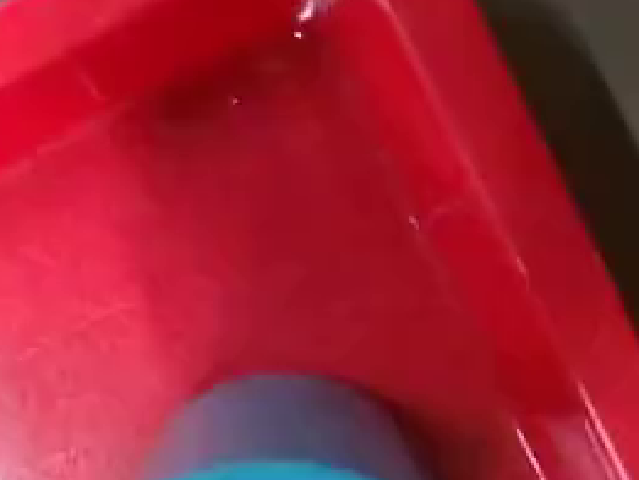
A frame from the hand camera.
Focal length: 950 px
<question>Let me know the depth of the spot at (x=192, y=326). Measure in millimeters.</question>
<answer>about 202 mm</answer>
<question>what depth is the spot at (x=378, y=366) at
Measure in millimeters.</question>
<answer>about 204 mm</answer>
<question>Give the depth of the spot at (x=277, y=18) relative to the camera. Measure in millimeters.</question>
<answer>about 187 mm</answer>
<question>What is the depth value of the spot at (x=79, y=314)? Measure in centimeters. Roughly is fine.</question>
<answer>about 20 cm</answer>
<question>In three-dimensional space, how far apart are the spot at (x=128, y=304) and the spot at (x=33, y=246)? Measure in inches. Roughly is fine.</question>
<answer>about 1 in</answer>
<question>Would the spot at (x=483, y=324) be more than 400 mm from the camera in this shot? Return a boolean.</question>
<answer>false</answer>
